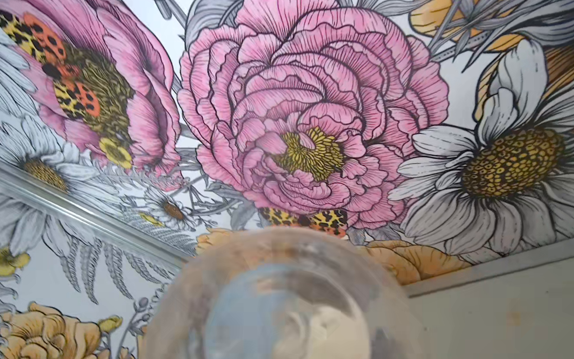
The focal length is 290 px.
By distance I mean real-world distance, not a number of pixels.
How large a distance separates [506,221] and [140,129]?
52.7cm

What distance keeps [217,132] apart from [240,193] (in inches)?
4.88

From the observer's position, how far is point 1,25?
1.162 feet

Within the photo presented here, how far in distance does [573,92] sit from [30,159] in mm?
831

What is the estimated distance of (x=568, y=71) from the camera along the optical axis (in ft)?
0.841

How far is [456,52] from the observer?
0.265 metres

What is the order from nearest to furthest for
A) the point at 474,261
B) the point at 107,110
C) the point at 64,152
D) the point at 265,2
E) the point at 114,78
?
the point at 265,2
the point at 114,78
the point at 107,110
the point at 474,261
the point at 64,152

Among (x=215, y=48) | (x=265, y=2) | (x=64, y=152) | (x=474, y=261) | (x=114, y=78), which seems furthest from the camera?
(x=64, y=152)

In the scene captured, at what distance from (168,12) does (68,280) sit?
1.880 feet

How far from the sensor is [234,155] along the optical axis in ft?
1.396

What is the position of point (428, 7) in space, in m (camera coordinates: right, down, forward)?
(0.117, -0.133, 0.246)

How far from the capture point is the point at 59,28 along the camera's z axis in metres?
0.339

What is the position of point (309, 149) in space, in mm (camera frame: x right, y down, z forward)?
(29, -36, 386)

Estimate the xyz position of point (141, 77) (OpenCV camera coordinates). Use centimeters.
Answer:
(-18.5, -12.0, 36.3)

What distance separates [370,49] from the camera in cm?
28.0

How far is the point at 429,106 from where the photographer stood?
0.307 m

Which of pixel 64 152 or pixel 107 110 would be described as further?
pixel 64 152

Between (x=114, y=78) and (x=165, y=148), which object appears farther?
(x=165, y=148)

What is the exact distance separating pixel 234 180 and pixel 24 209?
1.632ft

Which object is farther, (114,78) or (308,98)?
(114,78)

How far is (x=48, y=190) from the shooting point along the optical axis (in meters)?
0.623

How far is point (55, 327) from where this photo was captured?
551mm

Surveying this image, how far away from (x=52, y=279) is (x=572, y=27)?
2.755 feet
